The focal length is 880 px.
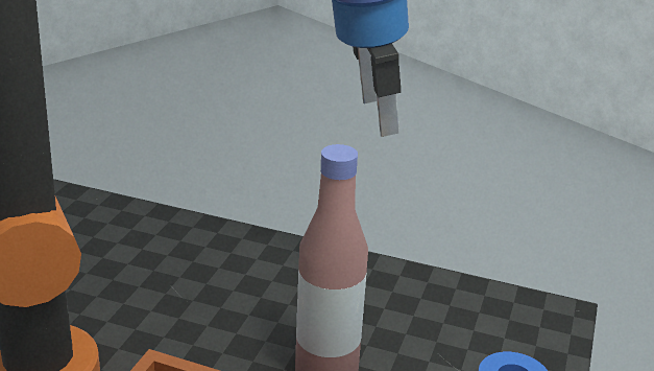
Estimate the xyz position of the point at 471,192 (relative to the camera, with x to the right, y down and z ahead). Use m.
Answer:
(0.446, 0.022, 2.713)

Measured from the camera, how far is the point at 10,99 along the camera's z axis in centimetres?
63.5

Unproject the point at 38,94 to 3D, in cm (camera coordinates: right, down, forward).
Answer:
(-21.2, -6.7, 65.1)

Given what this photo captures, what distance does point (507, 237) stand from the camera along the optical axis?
2.502 m

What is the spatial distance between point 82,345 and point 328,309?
0.742ft

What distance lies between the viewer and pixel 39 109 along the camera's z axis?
656 millimetres

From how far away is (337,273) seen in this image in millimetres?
747

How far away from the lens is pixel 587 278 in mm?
2346

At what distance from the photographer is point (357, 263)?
751mm

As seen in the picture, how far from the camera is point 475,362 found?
856 mm

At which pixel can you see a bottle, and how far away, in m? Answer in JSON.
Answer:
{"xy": [332, 279], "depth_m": 0.750}

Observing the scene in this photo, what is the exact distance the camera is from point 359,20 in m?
0.742
